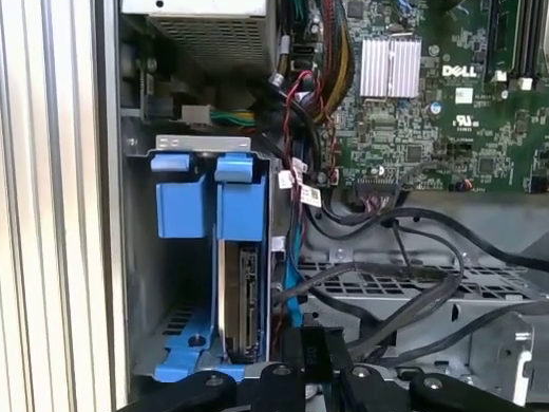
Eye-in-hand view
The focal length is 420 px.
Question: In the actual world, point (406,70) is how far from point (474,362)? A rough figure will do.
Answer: Around 21 centimeters.

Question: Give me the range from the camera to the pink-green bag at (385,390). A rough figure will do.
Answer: This image doesn't seem to have a pink-green bag in it.

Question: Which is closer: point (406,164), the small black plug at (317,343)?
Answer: Should be the small black plug at (317,343).

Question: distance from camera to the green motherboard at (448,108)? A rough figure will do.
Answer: The depth is 32 centimeters.

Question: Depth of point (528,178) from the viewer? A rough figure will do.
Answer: Roughly 33 centimeters from the viewpoint.

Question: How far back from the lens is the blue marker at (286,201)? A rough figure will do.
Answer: I can't spot any blue marker.

